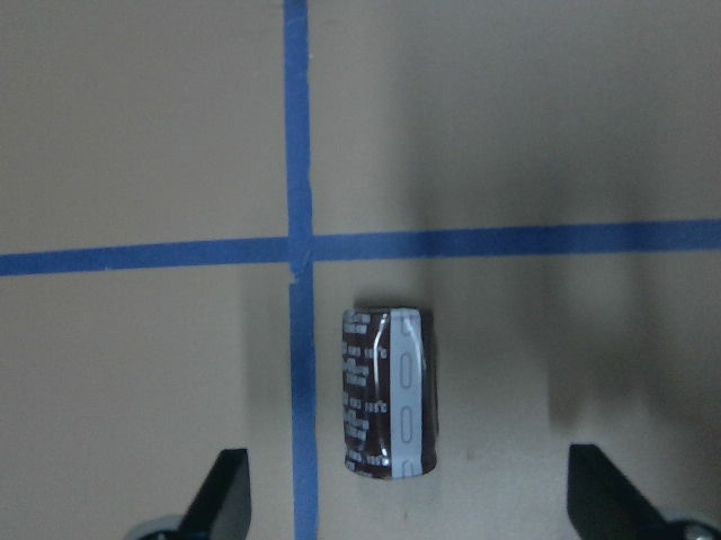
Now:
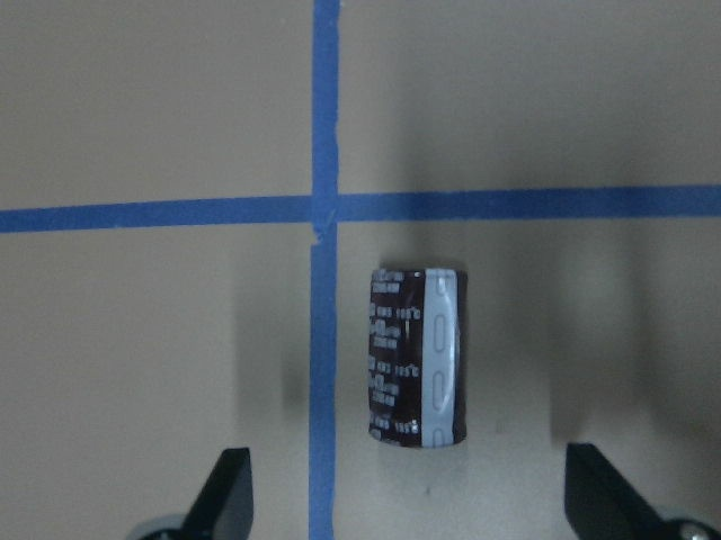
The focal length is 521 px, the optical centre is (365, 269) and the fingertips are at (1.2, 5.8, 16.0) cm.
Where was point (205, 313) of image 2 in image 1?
[191, 347]
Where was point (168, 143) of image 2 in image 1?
[151, 190]
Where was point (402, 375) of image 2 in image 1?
[372, 411]
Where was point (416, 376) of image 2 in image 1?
[384, 412]
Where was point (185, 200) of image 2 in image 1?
[169, 243]
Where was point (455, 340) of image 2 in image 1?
[422, 375]
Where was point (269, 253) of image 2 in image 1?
[250, 292]
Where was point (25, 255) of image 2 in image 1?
[21, 296]
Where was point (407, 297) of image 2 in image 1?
[374, 338]
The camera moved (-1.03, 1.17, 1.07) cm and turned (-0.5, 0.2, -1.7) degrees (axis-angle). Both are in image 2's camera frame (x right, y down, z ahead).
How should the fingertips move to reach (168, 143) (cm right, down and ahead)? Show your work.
Same point in image 1: (151, 190)
Lens distortion: small
With the camera's turn undone = (151, 190) rotated by (0.5, -0.2, 1.7) degrees = (151, 179)
Parallax in y = 179 − 143 = 36 px
Pixels from centre = 179 − 269 = -90 px
Depth = (focal length × move down − pixels from centre × move ahead) ÷ parallax = (521 × 1.17 − (-90) × 1.07) ÷ 36 = (609.57 − (-96.3)) ÷ 36 = 705.87 ÷ 36 = 19.6 cm
Right of the camera = (x − centre x) × depth ÷ focal length = (168 − 365) × 19.6 ÷ 521 = -7.4 cm
Down from the camera = (y − centre y) × depth ÷ focal length = (143 − 269) × 19.6 ÷ 521 = -4.7 cm
From the fingertips = (right, down, depth) − fingertips = (-7.4, -4.7, 19.6) − (1.2, 5.8, 16.0) = (-8.6, -10.5, 3.6) cm
Between the fingers? no
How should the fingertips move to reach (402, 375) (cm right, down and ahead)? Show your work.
Same point in image 1: (372, 411)
Lens distortion: small
With the camera's turn undone = (372, 411) rotated by (0.5, -0.2, 1.7) degrees = (366, 406)
Parallax in x = 366 − 402 = -36 px
Pixels from centre = 366 − 365 = 1 px
Depth = (focal length × move right − pixels from centre × move ahead) ÷ parallax = (521 × (-1.03) − 1 × 1.07) ÷ (-36) = (-536.63 − 1.07) ÷ (-36) = -537.7 ÷ (-36) = 14.9 cm
Right of the camera = (x − centre x) × depth ÷ focal length = (402 − 365) × 14.9 ÷ 521 = 1.1 cm
Down from the camera = (y − centre y) × depth ÷ focal length = (375 − 269) × 14.9 ÷ 521 = 3.0 cm
From the fingertips = (right, down, depth) − fingertips = (1.1, 3.0, 14.9) − (1.2, 5.8, 16.0) = (-0.1, -2.8, -1.1) cm
Between the fingers? no
